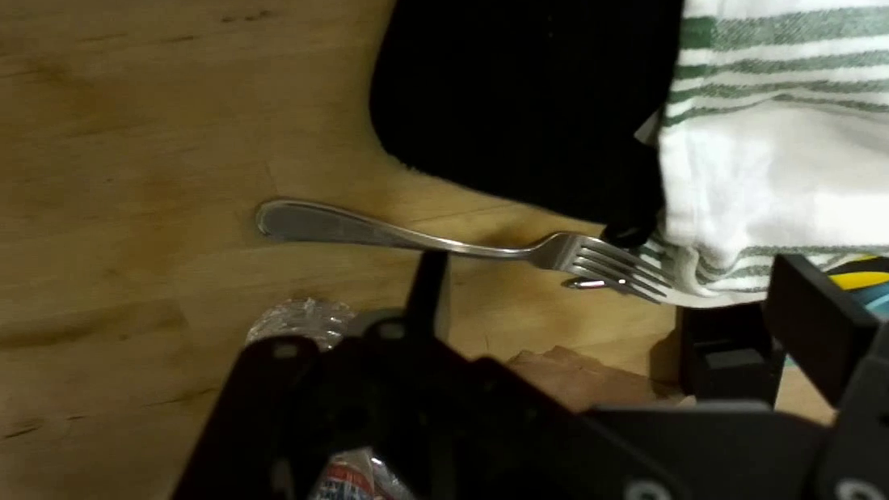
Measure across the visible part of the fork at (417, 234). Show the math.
Real span: about 21.0 cm
Edge pixels: (257, 208), (662, 275)
Apparent span = sqrt((662 - 257)^2 + (275 - 208)^2) = 411 px
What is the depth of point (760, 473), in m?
0.08
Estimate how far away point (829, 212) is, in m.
0.31
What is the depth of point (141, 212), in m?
0.26
